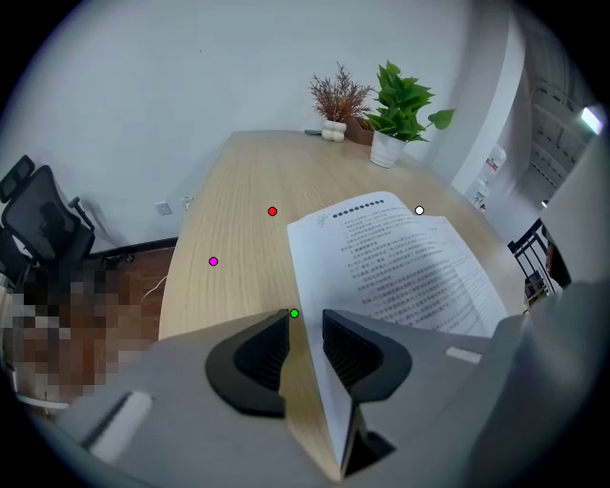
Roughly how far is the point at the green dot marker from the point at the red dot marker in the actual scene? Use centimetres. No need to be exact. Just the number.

14

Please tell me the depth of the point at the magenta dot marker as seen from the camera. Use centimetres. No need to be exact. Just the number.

13

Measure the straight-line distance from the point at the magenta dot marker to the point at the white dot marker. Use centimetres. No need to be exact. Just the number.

38

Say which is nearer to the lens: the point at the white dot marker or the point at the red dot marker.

point at the red dot marker

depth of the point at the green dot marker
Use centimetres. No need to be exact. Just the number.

12

